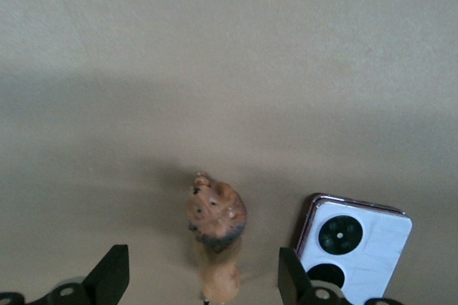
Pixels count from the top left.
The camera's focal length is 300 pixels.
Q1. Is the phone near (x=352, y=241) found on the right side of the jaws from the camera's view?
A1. Yep.

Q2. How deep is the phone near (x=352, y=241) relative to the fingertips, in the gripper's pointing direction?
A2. 4.6 cm.

